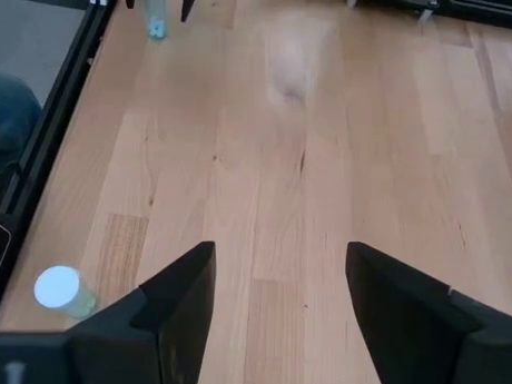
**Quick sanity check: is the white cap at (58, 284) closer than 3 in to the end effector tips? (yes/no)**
no

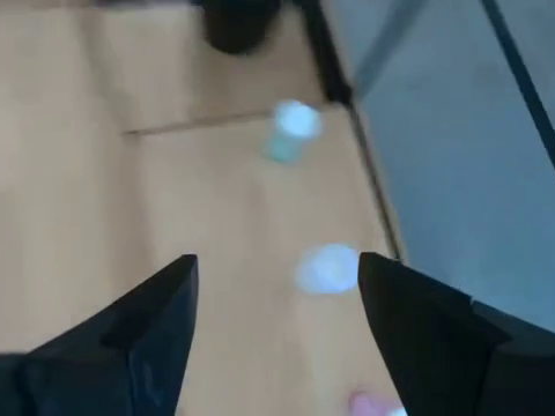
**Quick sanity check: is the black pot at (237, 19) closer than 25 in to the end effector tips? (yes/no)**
yes

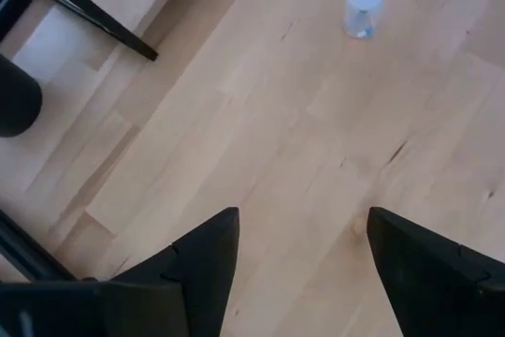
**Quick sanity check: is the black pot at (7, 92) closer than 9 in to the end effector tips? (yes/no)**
no

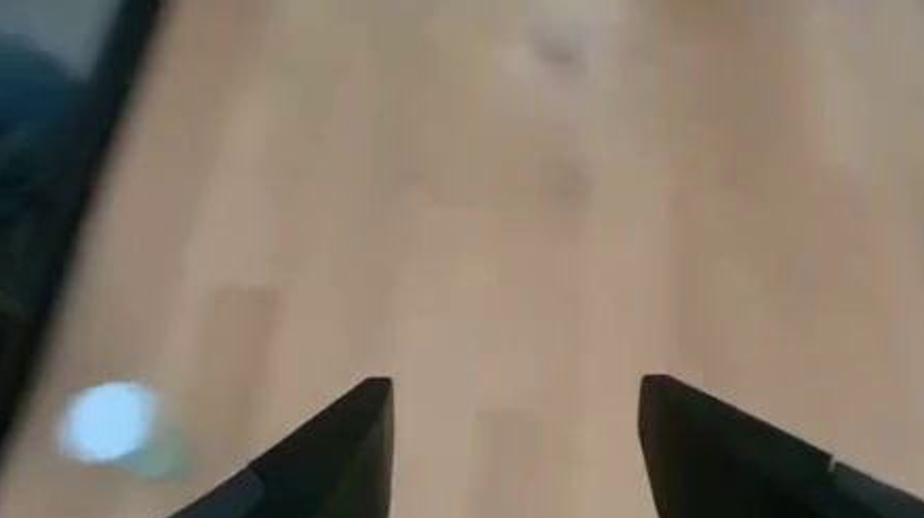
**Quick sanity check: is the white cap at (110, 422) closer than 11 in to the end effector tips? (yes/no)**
yes

